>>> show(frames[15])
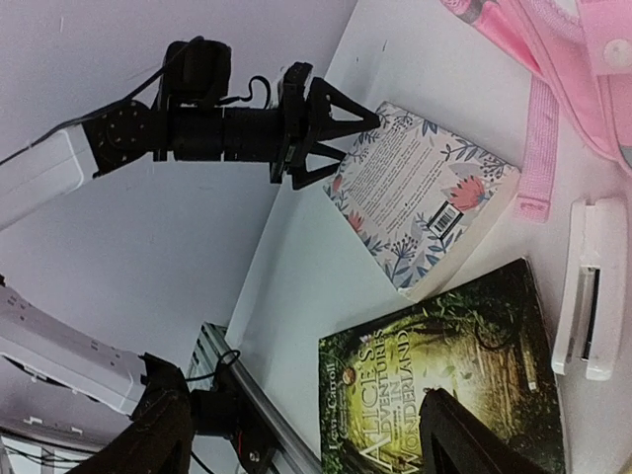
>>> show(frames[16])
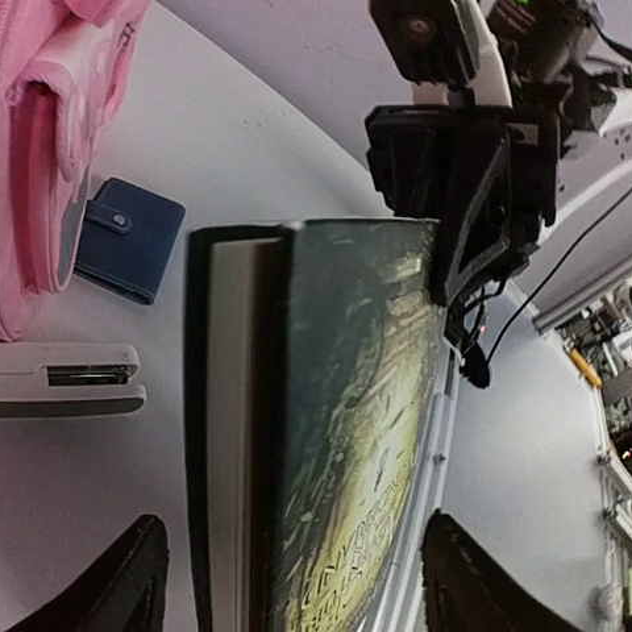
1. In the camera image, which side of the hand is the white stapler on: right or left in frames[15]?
right
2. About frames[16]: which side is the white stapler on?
left
